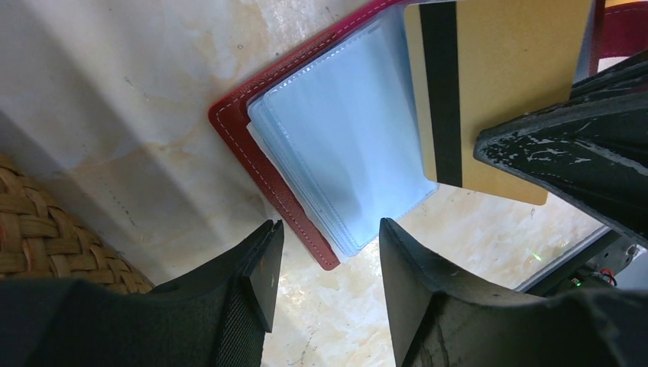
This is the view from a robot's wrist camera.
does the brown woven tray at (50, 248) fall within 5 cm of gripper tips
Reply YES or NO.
NO

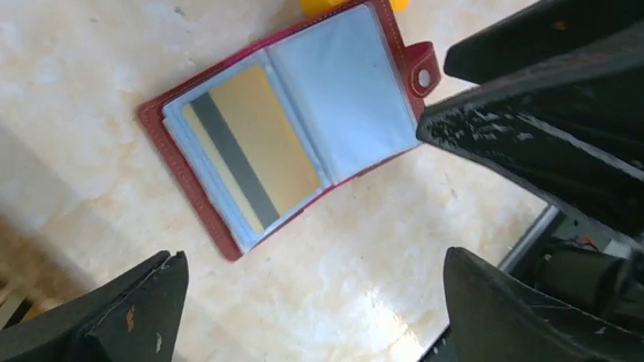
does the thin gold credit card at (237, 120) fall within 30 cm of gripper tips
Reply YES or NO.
YES

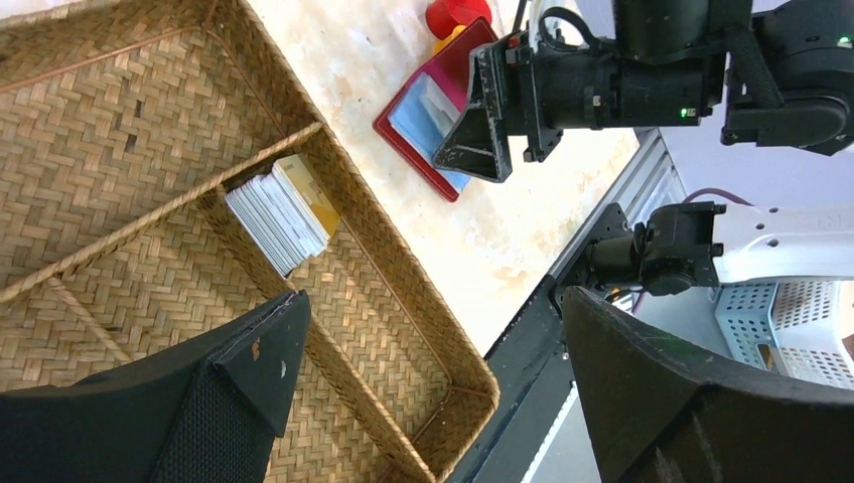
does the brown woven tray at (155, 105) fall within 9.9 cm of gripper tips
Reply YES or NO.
NO

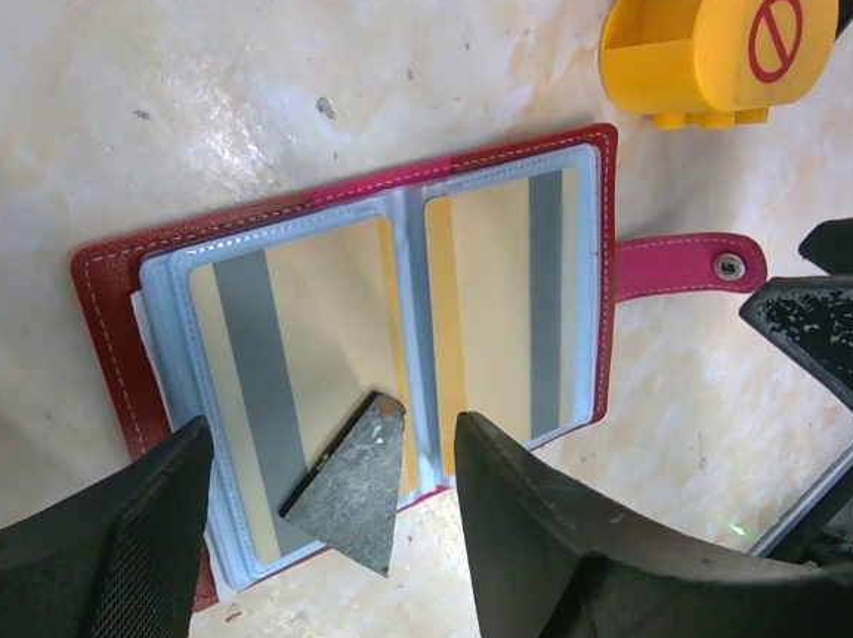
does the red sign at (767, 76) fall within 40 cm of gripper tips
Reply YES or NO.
YES

